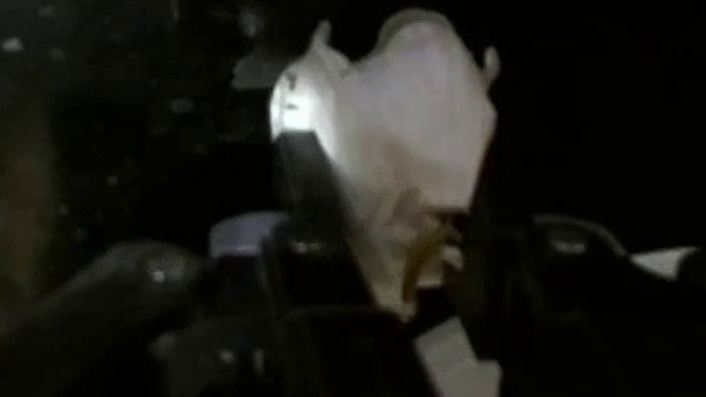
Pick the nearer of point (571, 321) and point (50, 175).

point (571, 321)

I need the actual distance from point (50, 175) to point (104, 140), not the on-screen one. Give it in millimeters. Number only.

13

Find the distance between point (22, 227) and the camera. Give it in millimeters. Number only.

198

